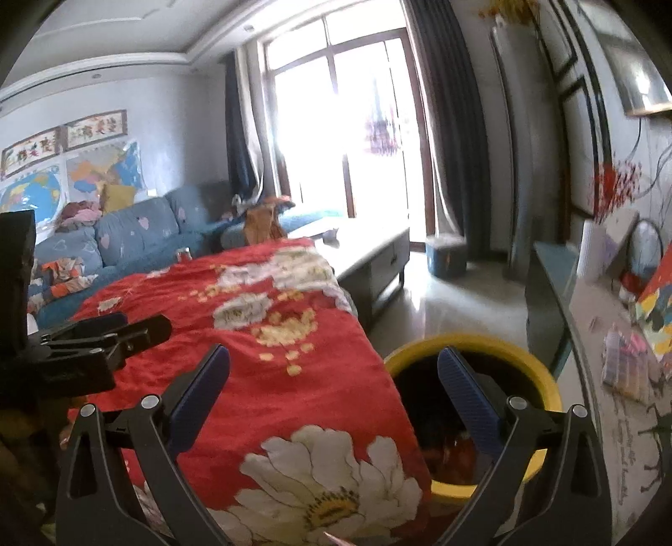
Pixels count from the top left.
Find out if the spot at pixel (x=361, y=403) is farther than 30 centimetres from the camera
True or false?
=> False.
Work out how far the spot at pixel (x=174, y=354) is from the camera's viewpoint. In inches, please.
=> 12.5 inches.
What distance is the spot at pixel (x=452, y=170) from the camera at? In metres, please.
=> 1.591 metres.
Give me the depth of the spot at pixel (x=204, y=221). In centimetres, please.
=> 269.0 centimetres.
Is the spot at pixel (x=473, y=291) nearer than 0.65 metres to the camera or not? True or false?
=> False.
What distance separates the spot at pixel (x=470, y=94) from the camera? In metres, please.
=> 1.310 metres.
